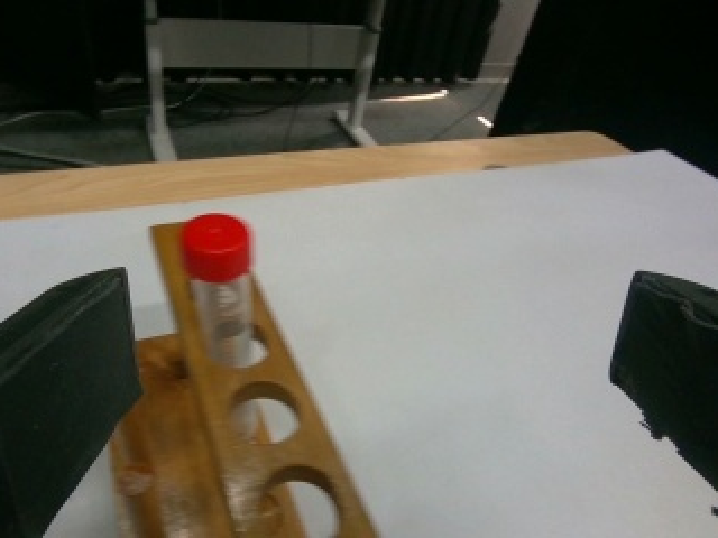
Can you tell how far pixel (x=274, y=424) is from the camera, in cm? 24.0 centimetres
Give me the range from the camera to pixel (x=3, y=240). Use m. 0.298 metres
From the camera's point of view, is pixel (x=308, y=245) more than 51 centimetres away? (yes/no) no
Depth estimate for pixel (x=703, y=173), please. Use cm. 60.7 centimetres
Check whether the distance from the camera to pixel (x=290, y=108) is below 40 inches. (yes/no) no
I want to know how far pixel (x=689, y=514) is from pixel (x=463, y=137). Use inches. 78.7 inches
